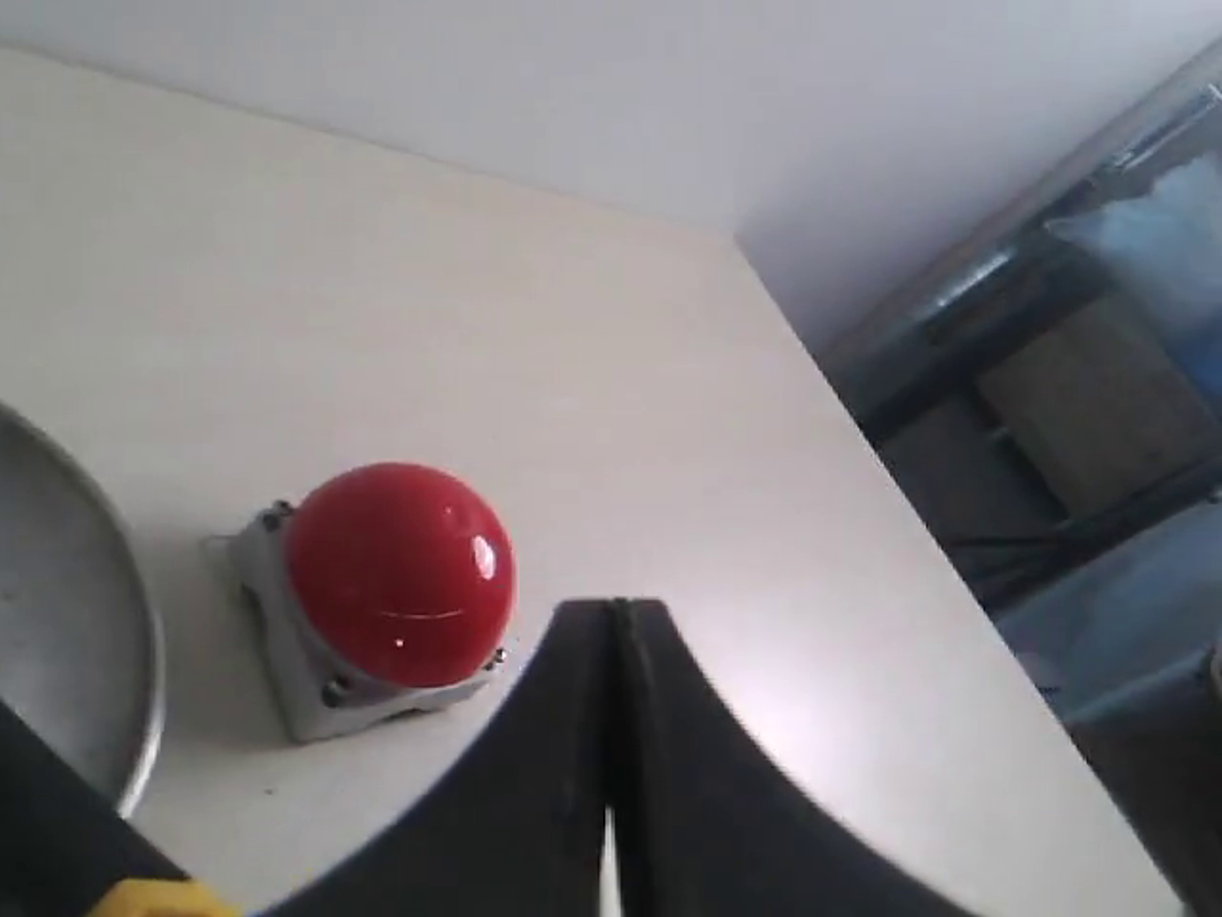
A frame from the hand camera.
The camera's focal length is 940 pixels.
| object width the red button located at [401, 558] (cm) | 7.6 |
| measured depth of the red button located at [401, 558] (cm) | 32.8 |
